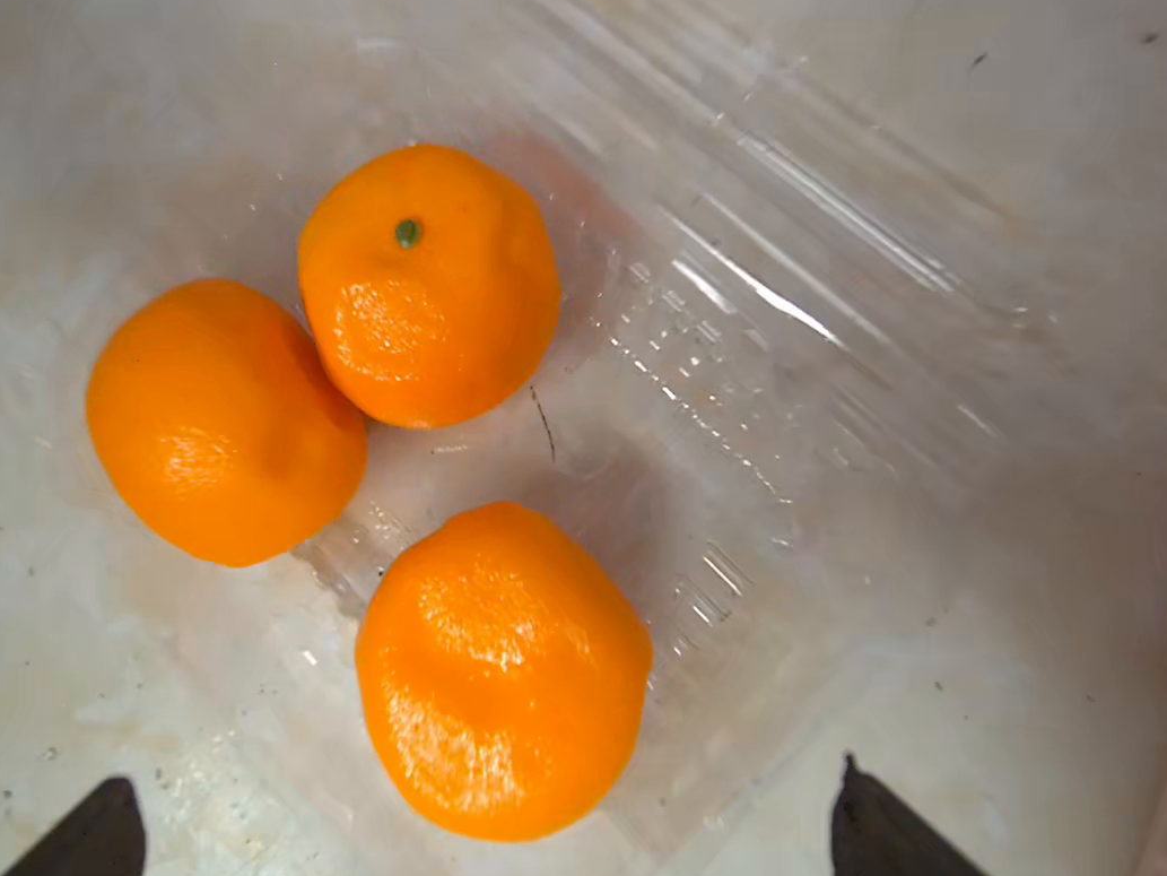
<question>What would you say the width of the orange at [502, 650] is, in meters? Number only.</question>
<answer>0.069</answer>
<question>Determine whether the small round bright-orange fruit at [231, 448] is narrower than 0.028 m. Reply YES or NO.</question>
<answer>NO</answer>
